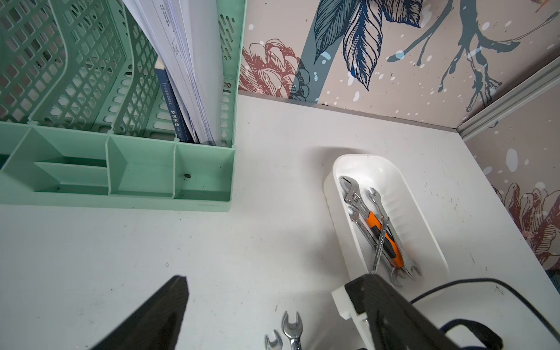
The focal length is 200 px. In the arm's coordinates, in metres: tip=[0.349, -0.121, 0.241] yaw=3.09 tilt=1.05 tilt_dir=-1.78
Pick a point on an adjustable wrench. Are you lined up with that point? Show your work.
Adjustable wrench: pixel (353, 194)
Spot straight below the gripper: (233, 296)
Offset right in the image ~ 0.231 m
Offset up in the image ~ 0.175 m
Image right, in the arm's axes = (cos(yaw), sin(yaw)) = (cos(3.09), sin(3.09)) = (-0.999, 0.052)
Image up, in the arm's axes = (-sin(yaw), cos(yaw)) = (-0.052, -0.999)
Move = offset right * image right + offset up * image up = 0.231 * (-0.999, 0.052) + 0.175 * (-0.052, -0.999) = (-0.240, -0.163) m
New position = tip + move = (0.349, -0.121) + (-0.240, -0.163) = (0.109, -0.284) m
Distance to move = sqrt((-0.240)**2 + (-0.163)**2) = 0.290 m
Lined up (within 0.02 m)? 0.290 >= 0.02, so no
